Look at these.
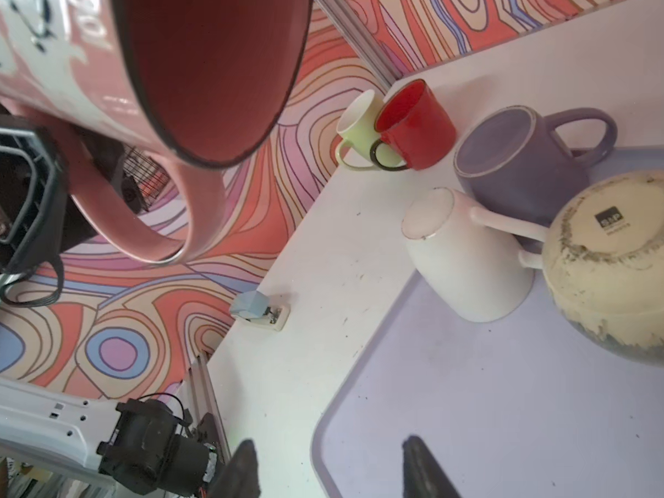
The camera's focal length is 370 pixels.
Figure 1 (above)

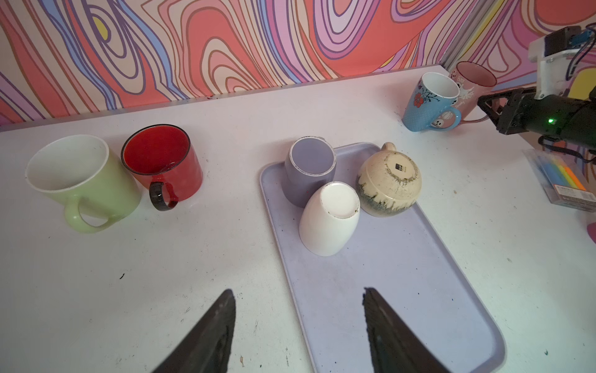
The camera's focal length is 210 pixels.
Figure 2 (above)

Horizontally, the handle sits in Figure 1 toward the right.
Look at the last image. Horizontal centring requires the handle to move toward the right.
